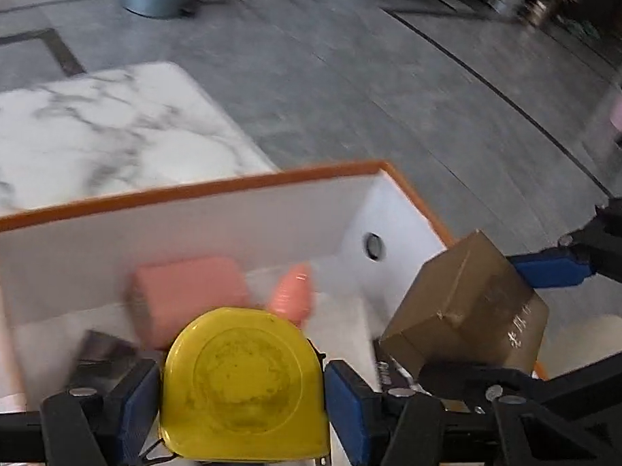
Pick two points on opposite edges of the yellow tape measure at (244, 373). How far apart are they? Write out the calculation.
Real size ≈ 4.6 cm
Endpoints: (244, 308), (244, 461)
Apparent size = 461 − 308 = 153 px
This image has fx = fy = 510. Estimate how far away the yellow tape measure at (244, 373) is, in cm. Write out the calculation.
Depth = focal length × real size / apparent size = 510 × 4.6 / 153 = 15.3 cm
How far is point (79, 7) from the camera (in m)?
1.551
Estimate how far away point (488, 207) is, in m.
1.331
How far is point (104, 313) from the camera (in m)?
0.366
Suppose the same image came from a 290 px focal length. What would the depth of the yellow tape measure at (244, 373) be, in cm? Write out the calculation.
Depth = focal length × real size / apparent size = 290 × 4.6 / 153 = 8.7 cm
